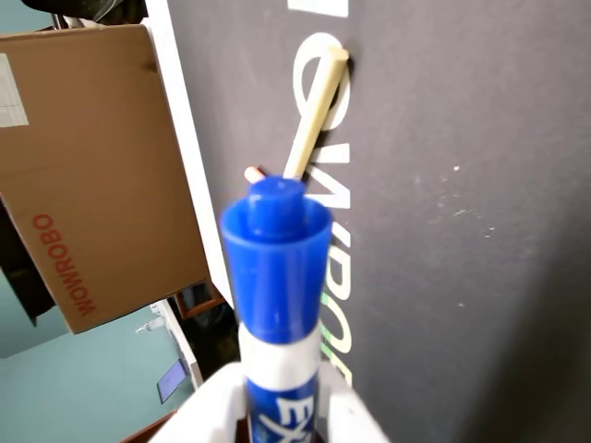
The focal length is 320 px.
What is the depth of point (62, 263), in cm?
42.9
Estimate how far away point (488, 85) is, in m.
0.083
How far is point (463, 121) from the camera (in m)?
0.091
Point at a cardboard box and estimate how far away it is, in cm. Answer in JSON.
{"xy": [91, 166], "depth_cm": 41.5}
